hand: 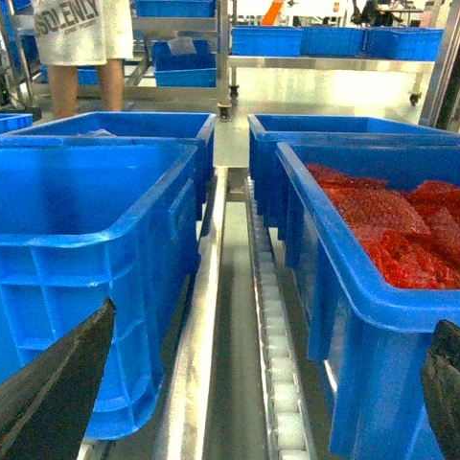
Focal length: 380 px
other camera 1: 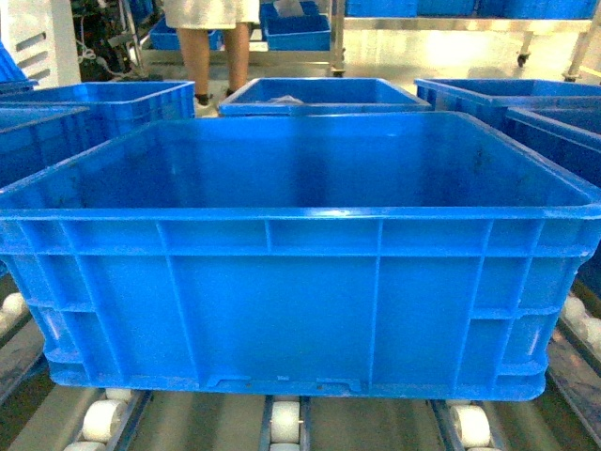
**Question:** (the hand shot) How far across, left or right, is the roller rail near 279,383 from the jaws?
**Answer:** 41 millimeters to the right

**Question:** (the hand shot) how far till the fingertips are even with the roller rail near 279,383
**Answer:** roughly 167 millimeters

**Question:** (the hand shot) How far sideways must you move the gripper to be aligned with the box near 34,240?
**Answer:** 116 millimeters to the left

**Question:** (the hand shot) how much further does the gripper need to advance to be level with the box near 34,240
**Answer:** roughly 105 millimeters

